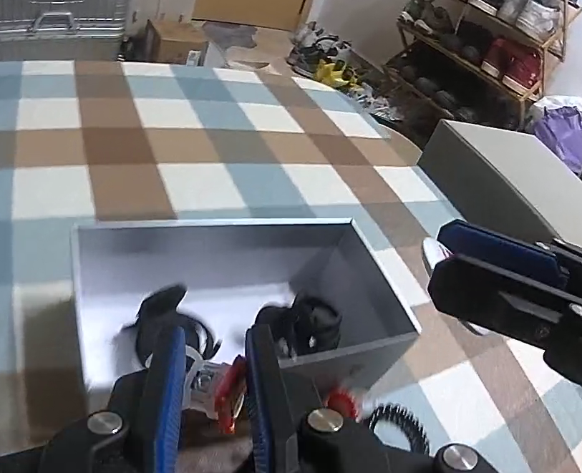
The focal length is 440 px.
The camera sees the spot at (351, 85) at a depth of 1704 millimeters.
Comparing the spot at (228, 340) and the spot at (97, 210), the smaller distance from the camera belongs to the spot at (228, 340).
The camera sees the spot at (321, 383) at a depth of 233 millimeters.
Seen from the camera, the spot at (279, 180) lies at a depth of 424 millimeters.
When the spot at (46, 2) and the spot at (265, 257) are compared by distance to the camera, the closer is the spot at (265, 257).
